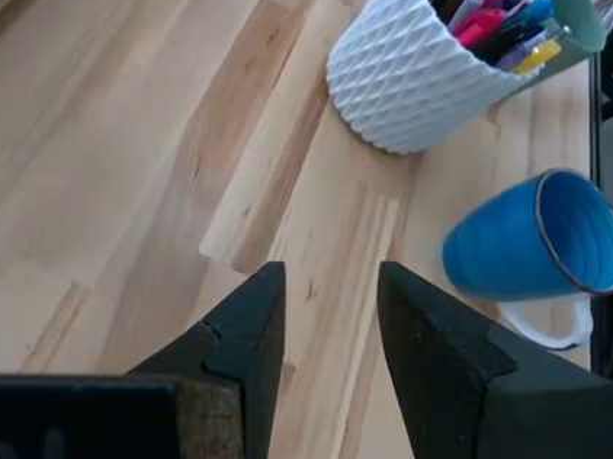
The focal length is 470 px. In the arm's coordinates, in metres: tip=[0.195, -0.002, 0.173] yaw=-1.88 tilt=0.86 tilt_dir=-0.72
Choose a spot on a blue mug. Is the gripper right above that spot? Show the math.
Blue mug: at (541, 233)
Where the gripper would land: (174, 359)
Gap right in the image: about 0.197 m
Gap up in the image: about 0.072 m
Image right, in the arm's axes = (cos(yaw), sin(yaw)) = (cos(-1.88), sin(-1.88)) = (-0.304, -0.953)
Image up, in the arm's axes = (-sin(yaw), cos(yaw)) = (0.953, -0.304)
Move = gap right * image right + gap up * image up = 0.197 * (-0.304, -0.953) + 0.072 * (0.953, -0.304) = (0.009, -0.210) m
New position = tip + move = (0.195, -0.002) + (0.009, -0.210) = (0.204, -0.212) m
Length of the move = sqrt(0.009^2 + (-0.210)^2) = 0.210 m
Lined up (within 0.02 m)? 0.210 >= 0.02, so no
